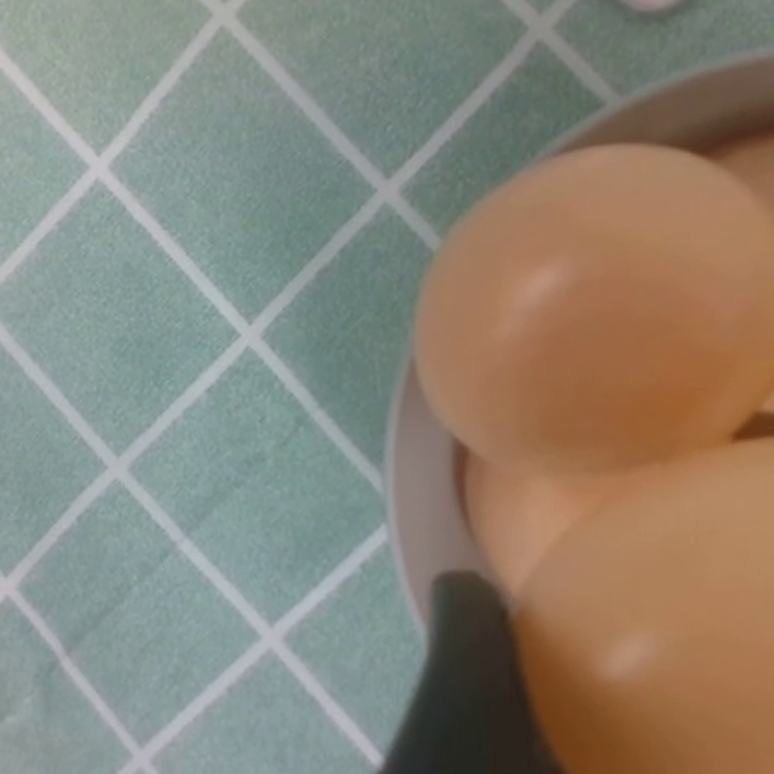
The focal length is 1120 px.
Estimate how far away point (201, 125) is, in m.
0.225
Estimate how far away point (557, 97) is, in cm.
20.4
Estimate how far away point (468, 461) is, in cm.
18.6
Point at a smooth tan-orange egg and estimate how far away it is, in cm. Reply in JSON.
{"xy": [607, 316], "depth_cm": 13.6}
